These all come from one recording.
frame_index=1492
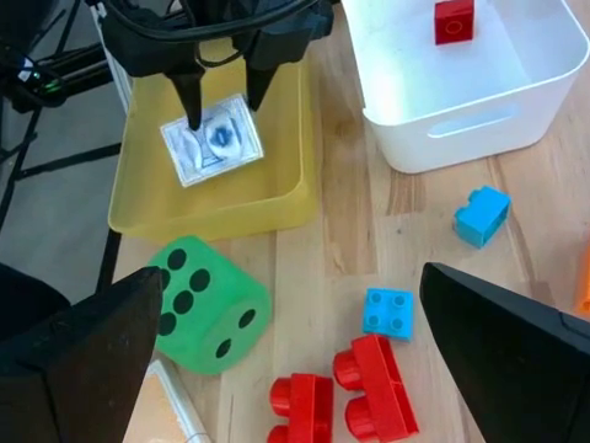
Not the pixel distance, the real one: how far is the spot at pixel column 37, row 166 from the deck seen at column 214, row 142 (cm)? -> About 212.8cm.
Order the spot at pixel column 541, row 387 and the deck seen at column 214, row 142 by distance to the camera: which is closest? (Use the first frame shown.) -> The spot at pixel column 541, row 387.
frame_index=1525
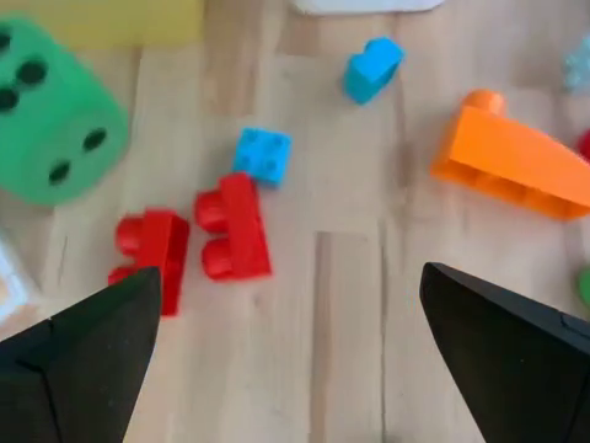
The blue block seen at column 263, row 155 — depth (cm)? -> About 25.4cm.
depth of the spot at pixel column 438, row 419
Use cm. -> About 24.8cm.
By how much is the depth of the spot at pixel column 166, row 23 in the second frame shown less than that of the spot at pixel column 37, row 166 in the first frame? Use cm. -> 178.9cm.
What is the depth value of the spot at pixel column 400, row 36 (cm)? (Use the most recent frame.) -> About 30.0cm.
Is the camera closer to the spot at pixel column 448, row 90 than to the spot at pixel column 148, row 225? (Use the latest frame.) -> No.
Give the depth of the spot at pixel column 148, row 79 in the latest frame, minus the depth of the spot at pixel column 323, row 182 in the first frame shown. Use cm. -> -9.1cm.
